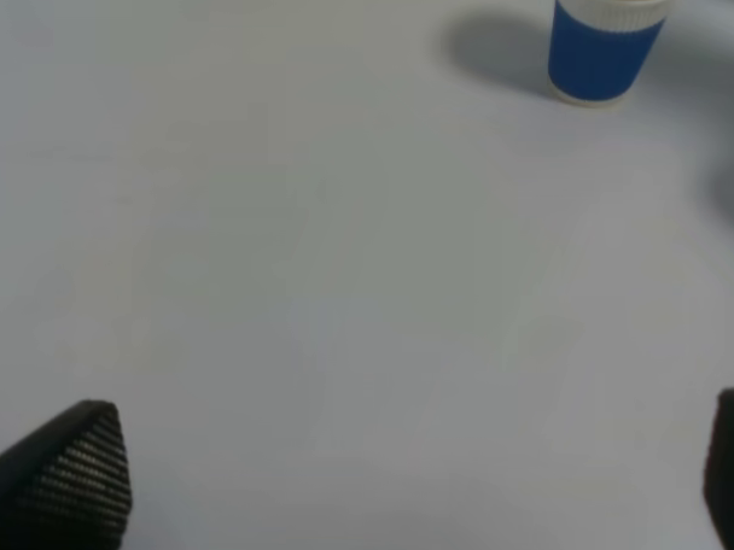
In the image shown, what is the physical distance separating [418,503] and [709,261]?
213mm

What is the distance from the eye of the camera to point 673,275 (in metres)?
0.40

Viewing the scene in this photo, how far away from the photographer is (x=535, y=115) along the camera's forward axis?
0.48 meters

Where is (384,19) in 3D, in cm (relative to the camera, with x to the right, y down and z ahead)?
(1.3, -19.1, 55.1)

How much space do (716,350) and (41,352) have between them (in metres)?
0.33

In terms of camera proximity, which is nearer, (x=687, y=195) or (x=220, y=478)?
(x=220, y=478)

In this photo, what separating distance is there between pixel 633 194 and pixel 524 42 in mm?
160

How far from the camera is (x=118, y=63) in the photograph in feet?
1.69

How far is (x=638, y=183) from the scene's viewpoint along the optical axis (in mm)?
441

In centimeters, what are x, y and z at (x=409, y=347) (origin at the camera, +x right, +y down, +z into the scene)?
(2.1, 3.6, 36.4)

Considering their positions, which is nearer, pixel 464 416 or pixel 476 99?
pixel 464 416

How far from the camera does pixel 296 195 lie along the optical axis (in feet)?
1.42

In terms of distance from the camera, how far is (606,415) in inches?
13.43

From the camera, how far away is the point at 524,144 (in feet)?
1.52

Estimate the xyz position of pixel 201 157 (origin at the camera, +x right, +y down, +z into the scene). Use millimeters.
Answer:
(-102, -73, 453)

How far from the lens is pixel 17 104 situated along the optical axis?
19.08 inches

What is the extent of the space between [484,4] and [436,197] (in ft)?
0.70

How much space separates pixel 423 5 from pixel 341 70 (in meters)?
0.10

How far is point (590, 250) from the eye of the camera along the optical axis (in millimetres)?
407

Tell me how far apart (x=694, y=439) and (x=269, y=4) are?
42.4 centimetres
